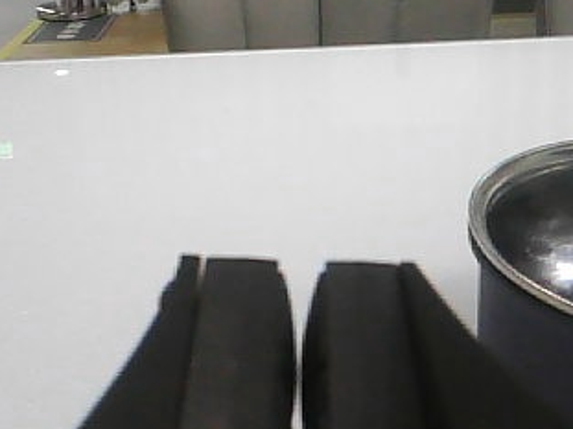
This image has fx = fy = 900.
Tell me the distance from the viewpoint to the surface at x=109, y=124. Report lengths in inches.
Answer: Estimated at 28.6 in.
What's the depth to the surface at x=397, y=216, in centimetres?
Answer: I'd say 57.3 cm.
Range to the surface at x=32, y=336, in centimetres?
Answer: The camera is 47.4 cm from the surface at x=32, y=336.
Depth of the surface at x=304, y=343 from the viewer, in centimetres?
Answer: The depth is 10.7 cm.
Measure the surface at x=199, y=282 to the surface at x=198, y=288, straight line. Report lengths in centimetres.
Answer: 0.1 cm or so.
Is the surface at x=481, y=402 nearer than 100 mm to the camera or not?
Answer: yep
